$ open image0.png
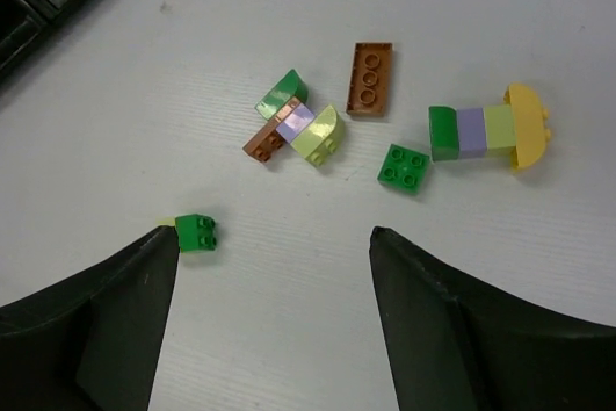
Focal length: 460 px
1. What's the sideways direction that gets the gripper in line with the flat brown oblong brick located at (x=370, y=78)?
Right.
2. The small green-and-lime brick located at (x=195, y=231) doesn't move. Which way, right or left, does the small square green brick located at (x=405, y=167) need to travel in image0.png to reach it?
Left.
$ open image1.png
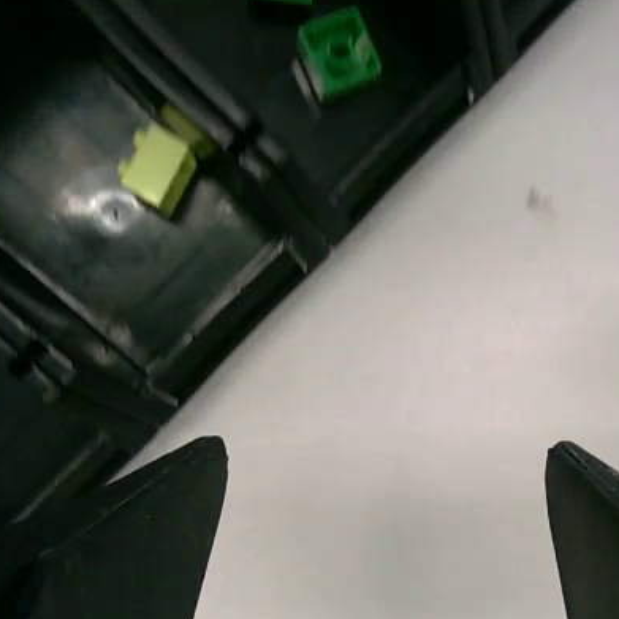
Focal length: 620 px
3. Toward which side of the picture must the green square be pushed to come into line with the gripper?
Right.
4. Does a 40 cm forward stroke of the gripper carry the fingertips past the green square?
Yep.
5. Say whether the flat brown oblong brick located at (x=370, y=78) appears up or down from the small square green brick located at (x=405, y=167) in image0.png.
Up.
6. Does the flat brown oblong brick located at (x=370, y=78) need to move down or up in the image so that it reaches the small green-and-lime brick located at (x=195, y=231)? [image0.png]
Down.
